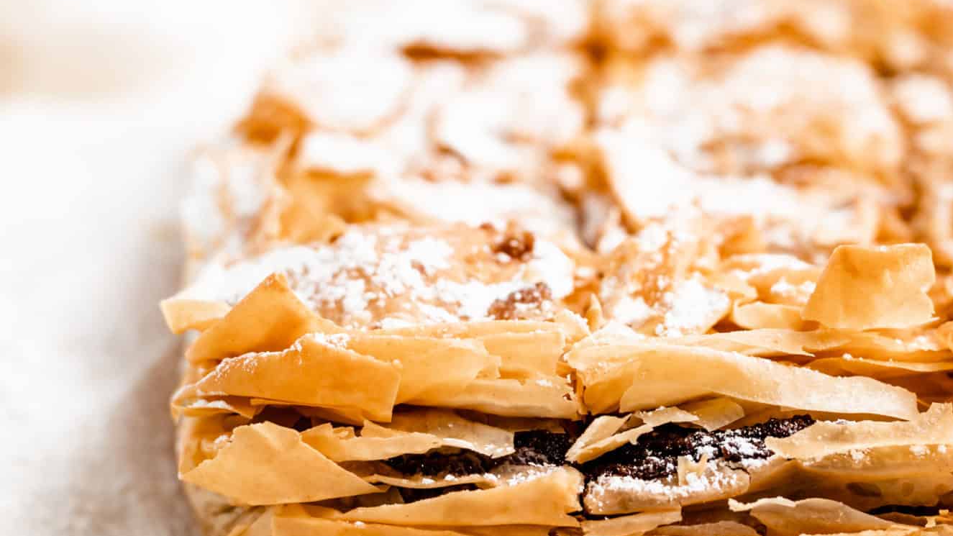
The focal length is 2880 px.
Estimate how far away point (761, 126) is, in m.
0.475
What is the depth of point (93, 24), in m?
0.624
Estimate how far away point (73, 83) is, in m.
0.628
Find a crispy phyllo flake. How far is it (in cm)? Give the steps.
Position in the image: (271, 469)
Edge pixels: (183, 471), (369, 484)
Apparent size = √((369 − 183)² + (484 − 471)²) = 186 px
True size ≈ 2.5 cm
Distance from the camera = focal length × true size / apparent size = 2880 × 2.5 / 186 = 38.7 cm
